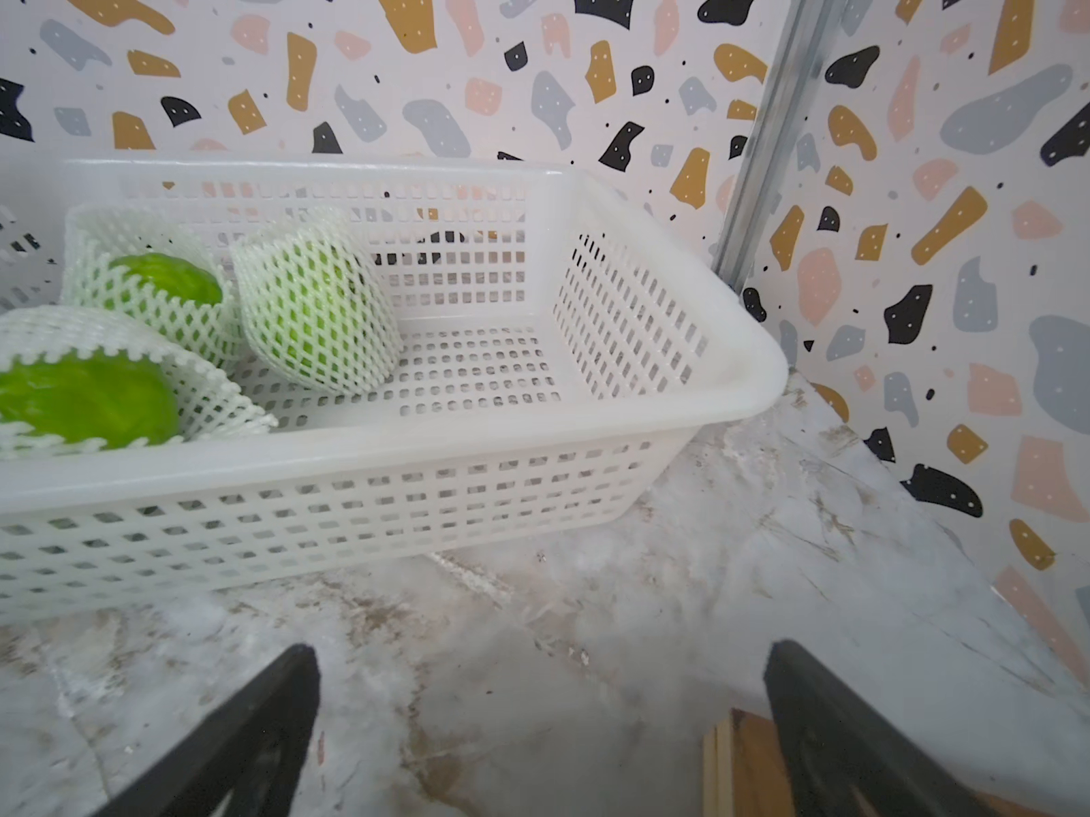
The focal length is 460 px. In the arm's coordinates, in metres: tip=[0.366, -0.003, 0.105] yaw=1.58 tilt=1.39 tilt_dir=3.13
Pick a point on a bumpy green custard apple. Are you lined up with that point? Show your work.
Bumpy green custard apple: pixel (174, 276)
Spot straight below the gripper: (523, 807)
Error right in the picture ≈ -0.185 m
Error up in the picture ≈ 0.171 m
Picture right, in the arm's axes = (cos(yaw), sin(yaw)) = (cos(1.58), sin(1.58)) = (-0.009, 1.000)
Picture up, in the arm's axes = (-sin(yaw), cos(yaw)) = (-1.000, -0.009)
Move = error right · picture right + error up · picture up = -0.185 · (-0.009, 1.000) + 0.171 · (-1.000, -0.009) = (-0.169, -0.187) m
Target = tip + move = (0.366, -0.003) + (-0.169, -0.187) = (0.197, -0.190) m
Distance to move = √((-0.169)² + (-0.187)²) = 0.252 m
Lined up (within 0.02 m)? 0.252 ≥ 0.02, so no
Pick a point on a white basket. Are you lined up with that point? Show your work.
White basket: pixel (583, 344)
Spot straight below the gripper: (523, 807)
Error right in the picture ≈ 0.028 m
Error up in the picture ≈ 0.220 m
Picture right, in the arm's axes = (cos(yaw), sin(yaw)) = (cos(1.58), sin(1.58)) = (-0.009, 1.000)
Picture up, in the arm's axes = (-sin(yaw), cos(yaw)) = (-1.000, -0.009)
Move = error right · picture right + error up · picture up = 0.028 · (-0.009, 1.000) + 0.220 · (-1.000, -0.009) = (-0.220, 0.026) m
Target = tip + move = (0.366, -0.003) + (-0.220, 0.026) = (0.146, 0.023) m
Distance to move = √((-0.220)² + 0.026²) = 0.222 m
Lined up (within 0.02 m)? 0.222 ≥ 0.02, so no
